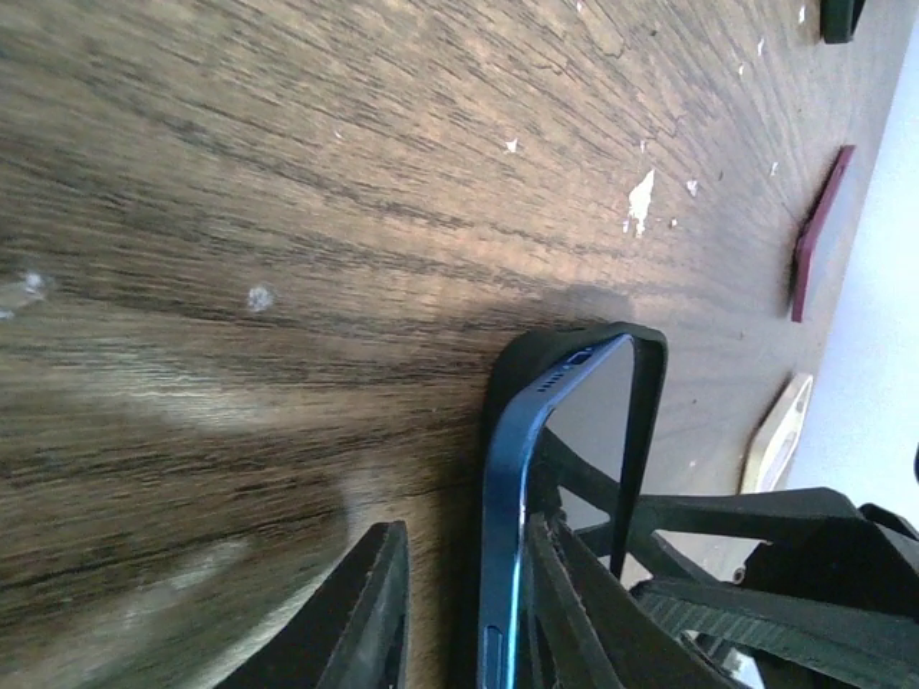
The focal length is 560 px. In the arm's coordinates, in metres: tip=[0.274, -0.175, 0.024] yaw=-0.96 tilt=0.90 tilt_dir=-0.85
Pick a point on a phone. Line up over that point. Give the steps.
Phone: pixel (585, 408)
Going straight down, the gripper lands at: (394, 514)
Gap right in the picture ≈ 0.071 m
Gap up in the picture ≈ -0.005 m, ignoring height (the point only appears above the landing spot because of the viewpoint)
Picture right, in the arm's axes = (cos(yaw), sin(yaw)) = (cos(-0.96), sin(-0.96)) = (0.574, -0.819)
Picture up, in the arm's axes = (-sin(yaw), cos(yaw)) = (0.819, 0.574)
Move = gap right · picture right + gap up · picture up = 0.071 · (0.574, -0.819) + (-0.005) · (0.819, 0.574) = (0.037, -0.061) m
New position = tip + move = (0.274, -0.175) + (0.037, -0.061) = (0.311, -0.236) m
Length of the move = √(0.037² + (-0.061)²) = 0.071 m
Lined up before the move (within 0.02 m)? 0.071 ≥ 0.02, so no
